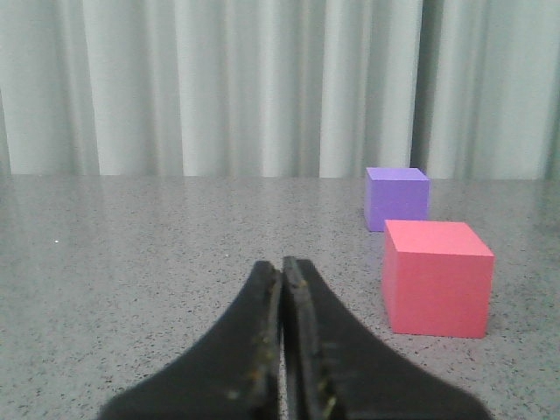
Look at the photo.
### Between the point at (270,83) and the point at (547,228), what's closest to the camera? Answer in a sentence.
Of the point at (270,83) and the point at (547,228), the shallower in depth is the point at (547,228).

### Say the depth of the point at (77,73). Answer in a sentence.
Seen from the camera, the point at (77,73) lies at a depth of 28.5 inches.

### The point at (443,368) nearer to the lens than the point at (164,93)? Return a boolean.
True

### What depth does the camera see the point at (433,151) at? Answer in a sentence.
The camera is separated from the point at (433,151) by 27.9 inches.

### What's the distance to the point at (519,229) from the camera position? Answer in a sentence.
From the lens, the point at (519,229) is about 19.0 inches away.

